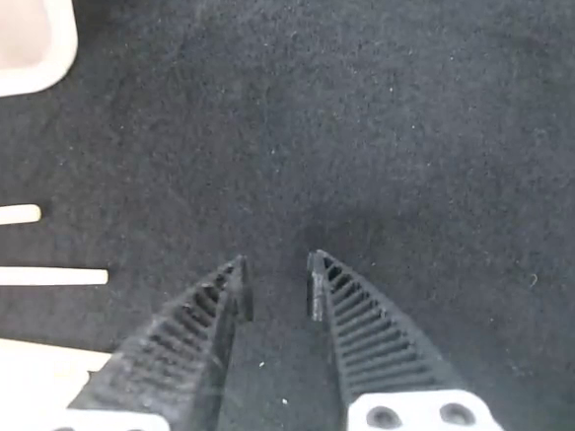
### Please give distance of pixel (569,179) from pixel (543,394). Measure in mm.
75 mm

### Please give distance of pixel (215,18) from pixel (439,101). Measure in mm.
84 mm

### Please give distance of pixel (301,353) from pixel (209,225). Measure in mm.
55 mm

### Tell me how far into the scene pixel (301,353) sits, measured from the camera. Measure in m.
0.156 m

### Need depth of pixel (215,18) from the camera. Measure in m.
0.158 m

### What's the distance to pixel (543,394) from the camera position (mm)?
156 mm

